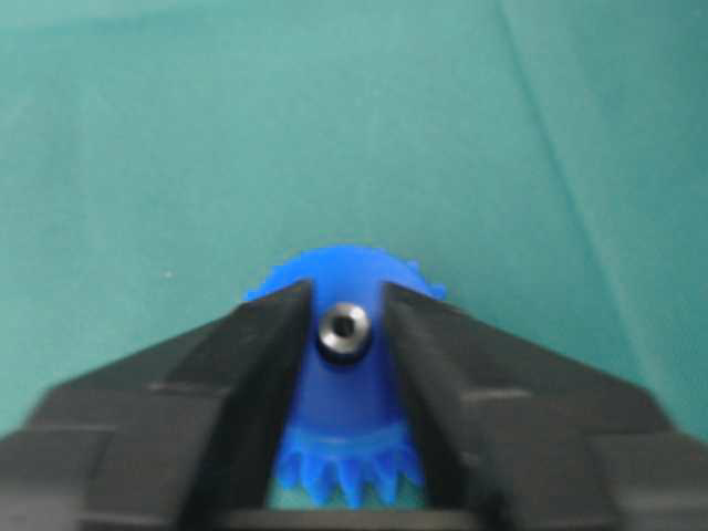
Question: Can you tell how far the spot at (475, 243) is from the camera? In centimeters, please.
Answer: 22.5

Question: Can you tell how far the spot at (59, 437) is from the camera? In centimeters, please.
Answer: 8.3

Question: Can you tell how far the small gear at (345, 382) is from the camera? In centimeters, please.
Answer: 16.1

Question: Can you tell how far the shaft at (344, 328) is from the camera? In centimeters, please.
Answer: 15.9

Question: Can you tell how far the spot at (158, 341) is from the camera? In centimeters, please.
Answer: 21.6

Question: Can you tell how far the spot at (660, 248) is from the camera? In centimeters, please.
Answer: 22.2

